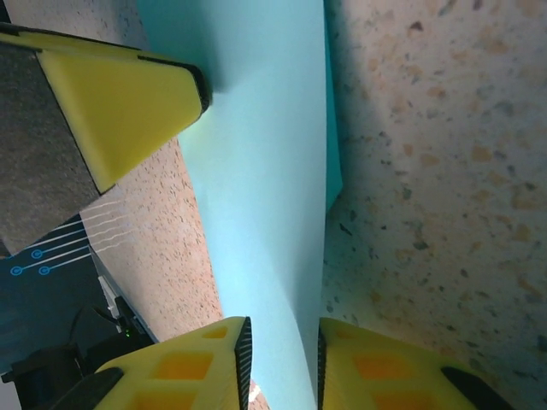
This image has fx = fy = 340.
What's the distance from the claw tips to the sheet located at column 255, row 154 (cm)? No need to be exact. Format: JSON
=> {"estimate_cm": 5}
